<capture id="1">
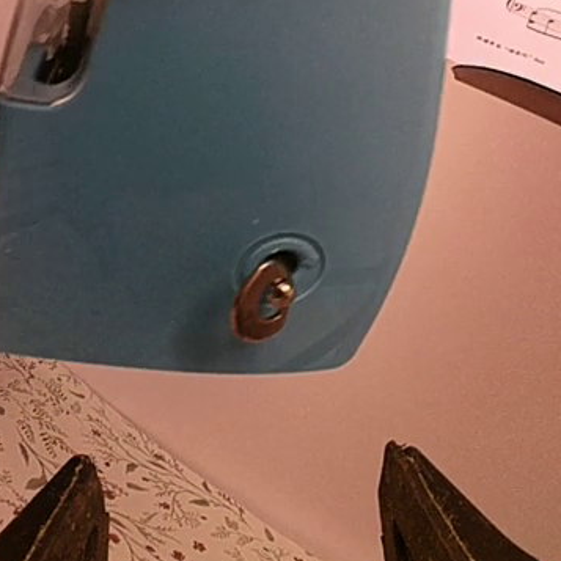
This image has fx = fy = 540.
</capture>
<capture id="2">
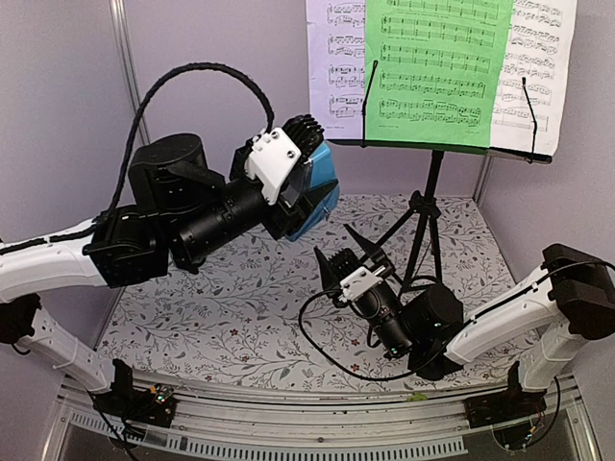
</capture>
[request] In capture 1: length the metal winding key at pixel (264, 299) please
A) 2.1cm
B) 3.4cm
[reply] A
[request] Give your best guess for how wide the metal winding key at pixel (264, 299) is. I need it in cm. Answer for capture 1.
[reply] 1.1cm
